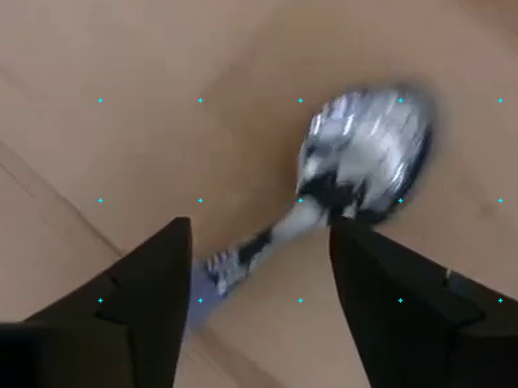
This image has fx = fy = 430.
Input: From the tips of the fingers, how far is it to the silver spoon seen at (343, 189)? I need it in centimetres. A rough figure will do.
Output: 3
